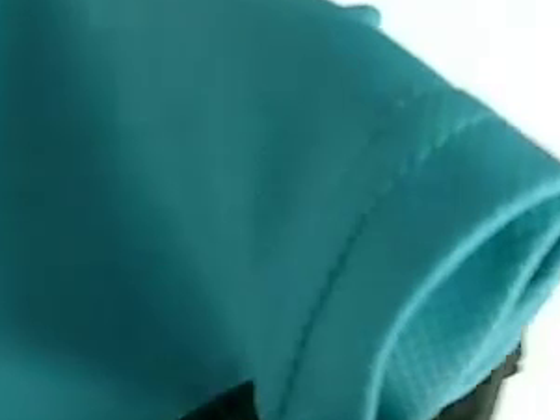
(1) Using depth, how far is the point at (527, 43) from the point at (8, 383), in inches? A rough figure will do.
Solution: 7 in.
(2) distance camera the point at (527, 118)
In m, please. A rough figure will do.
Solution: 0.27 m.
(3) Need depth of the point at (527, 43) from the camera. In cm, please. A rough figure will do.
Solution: 27 cm.
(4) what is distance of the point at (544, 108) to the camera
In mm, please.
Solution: 271 mm.
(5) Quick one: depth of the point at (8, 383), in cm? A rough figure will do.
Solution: 19 cm.
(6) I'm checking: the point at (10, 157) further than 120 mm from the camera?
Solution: Yes.
